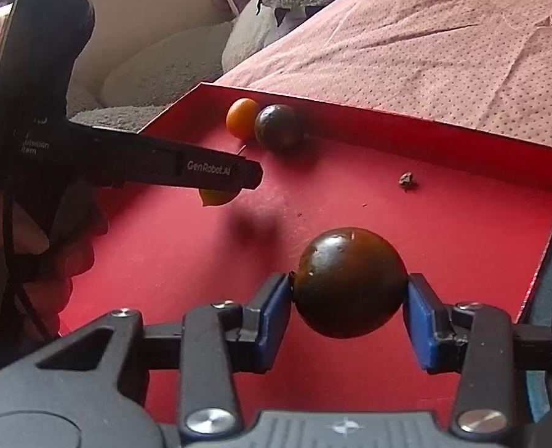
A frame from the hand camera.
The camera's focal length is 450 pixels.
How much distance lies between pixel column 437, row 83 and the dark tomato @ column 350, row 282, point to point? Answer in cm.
28.0 cm or so.
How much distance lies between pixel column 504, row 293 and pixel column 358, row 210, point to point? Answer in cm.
10.8 cm or so.
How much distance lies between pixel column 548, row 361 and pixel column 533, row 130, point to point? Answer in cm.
24.9 cm or so.
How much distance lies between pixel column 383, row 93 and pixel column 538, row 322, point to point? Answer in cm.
24.2 cm or so.
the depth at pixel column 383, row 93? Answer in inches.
Roughly 14.2 in from the viewpoint.
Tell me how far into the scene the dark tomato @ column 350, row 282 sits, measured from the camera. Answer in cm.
12.7 cm or so.
